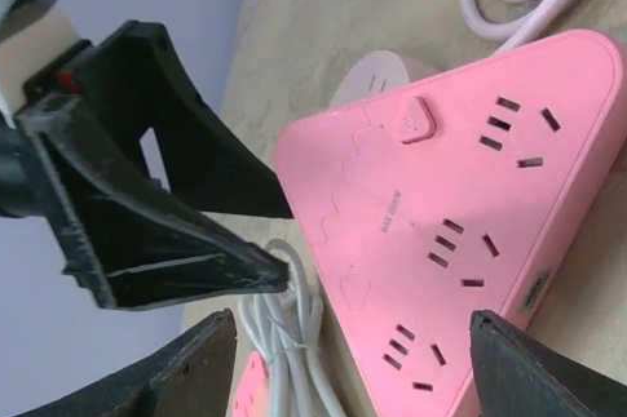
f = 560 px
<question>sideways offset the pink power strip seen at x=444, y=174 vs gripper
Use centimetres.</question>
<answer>2.9 to the right</answer>
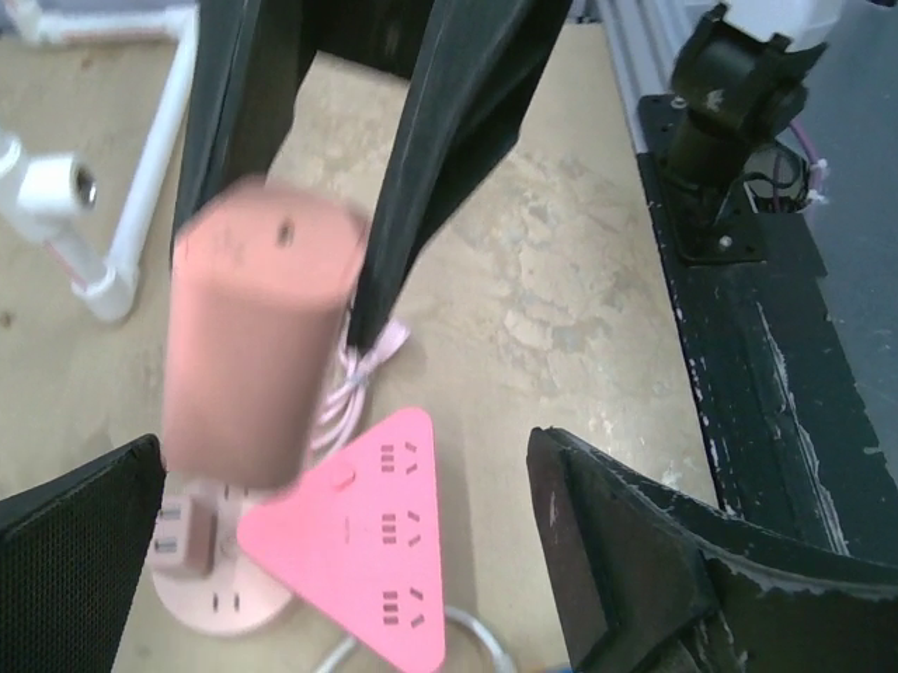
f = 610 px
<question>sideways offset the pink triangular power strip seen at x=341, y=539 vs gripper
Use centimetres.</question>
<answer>1.7 to the left</answer>
